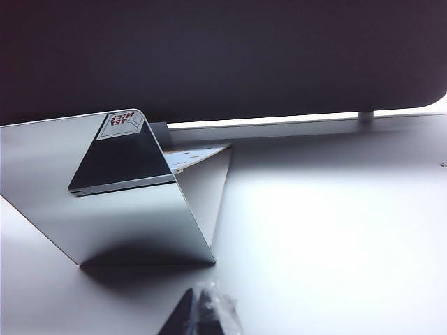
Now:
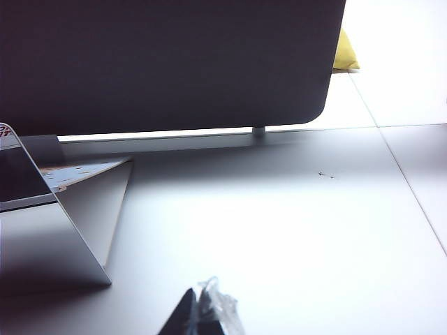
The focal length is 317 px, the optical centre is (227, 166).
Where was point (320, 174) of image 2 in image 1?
[442, 165]
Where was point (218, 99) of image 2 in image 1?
[323, 82]
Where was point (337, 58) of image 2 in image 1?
out of view
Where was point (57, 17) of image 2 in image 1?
[171, 10]
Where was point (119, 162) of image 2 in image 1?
[222, 147]
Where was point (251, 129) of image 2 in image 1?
[356, 114]
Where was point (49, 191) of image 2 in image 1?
[170, 172]
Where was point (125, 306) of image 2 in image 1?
[228, 285]
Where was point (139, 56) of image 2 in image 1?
[244, 42]
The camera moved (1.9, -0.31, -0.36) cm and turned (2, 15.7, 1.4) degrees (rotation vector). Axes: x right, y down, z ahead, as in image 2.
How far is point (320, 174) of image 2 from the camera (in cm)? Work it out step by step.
Same point in image 1: (442, 165)
Lens distortion: small
Without the rotation = (442, 165) rotated by (-2, -15.7, -1.4) degrees = (333, 172)
Disparity in x = 333 − 320 = 13 px
Pixels from centre = 333 − 227 = 106 px
Depth = (focal length × move right − pixels from centre × move ahead) / disparity = (317 × 1.9 − 106 × (-0.36)) / 13 = (602.3 − (-38.16)) / 13 = 640.46 / 13 = 49.3 cm
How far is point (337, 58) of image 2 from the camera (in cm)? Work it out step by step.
Same point in image 1: out of view, so can't triangulate
Depth ≈ 69.2 cm
